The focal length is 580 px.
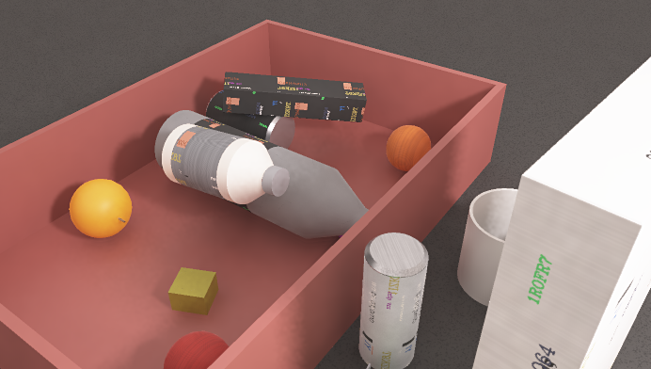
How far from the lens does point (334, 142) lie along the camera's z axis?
861mm

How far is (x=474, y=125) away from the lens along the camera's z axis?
0.703 meters

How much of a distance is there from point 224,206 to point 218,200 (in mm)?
16

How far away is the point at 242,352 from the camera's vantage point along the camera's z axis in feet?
1.380

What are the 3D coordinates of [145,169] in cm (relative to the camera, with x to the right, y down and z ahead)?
(-25.2, -2.0, 80.4)

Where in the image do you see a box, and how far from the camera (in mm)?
(293, 97), 773 mm

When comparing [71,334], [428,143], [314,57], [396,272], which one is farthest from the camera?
[314,57]

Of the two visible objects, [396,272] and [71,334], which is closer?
[396,272]

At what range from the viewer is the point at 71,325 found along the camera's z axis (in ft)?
1.916

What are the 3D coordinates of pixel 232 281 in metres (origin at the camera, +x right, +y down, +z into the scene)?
(-0.102, 0.107, 0.634)

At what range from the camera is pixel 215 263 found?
657 millimetres

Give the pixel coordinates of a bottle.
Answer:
(222, 165)

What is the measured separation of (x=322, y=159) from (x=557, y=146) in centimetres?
54.1

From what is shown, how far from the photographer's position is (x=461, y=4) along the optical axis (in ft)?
4.370

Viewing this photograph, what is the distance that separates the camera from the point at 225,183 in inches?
23.38

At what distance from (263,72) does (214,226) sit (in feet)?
1.152

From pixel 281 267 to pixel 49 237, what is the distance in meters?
0.288

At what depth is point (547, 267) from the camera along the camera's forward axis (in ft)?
0.964

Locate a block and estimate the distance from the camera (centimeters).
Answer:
(193,291), 58.7 centimeters
